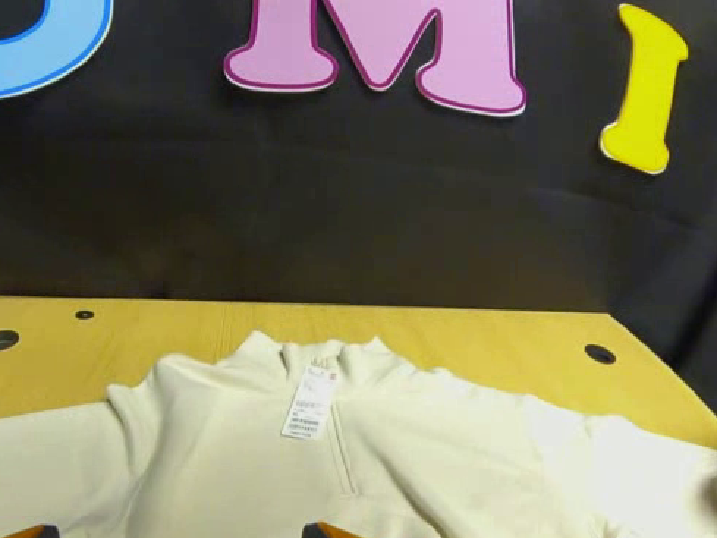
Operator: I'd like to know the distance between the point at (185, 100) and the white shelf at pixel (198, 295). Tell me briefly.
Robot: There isn't a white shelf in this view.
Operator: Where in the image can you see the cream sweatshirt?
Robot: (245, 522)
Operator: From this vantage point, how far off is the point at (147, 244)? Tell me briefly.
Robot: Maybe 54.3 cm.
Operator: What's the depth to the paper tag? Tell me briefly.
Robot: The depth is 43.4 cm.
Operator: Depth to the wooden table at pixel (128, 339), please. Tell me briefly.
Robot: It's 50.1 cm away.
